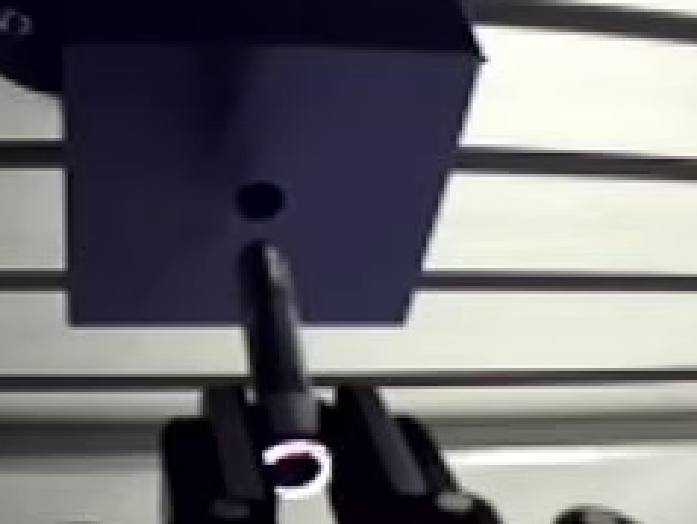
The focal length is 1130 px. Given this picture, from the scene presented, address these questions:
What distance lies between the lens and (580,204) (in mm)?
336

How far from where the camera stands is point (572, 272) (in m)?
0.358

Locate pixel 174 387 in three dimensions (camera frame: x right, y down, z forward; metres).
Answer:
(-0.058, 0.042, 0.375)

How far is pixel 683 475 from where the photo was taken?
0.445 metres

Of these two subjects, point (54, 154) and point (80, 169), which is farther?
point (54, 154)

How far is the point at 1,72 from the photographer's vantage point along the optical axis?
0.255 meters

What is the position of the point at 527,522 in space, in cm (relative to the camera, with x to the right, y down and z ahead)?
(7.6, 10.5, 45.4)

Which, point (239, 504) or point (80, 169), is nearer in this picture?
point (239, 504)

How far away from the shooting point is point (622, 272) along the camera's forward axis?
36.2cm

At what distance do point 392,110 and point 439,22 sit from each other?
1.9 centimetres

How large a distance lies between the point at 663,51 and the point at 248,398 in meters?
0.179

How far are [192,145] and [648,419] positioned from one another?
28.0 centimetres

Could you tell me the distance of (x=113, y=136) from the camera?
19.9 cm

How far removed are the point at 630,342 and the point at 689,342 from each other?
25mm

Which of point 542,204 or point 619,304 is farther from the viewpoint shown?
point 619,304

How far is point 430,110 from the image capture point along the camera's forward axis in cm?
20.6

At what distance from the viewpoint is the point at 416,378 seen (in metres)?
0.390
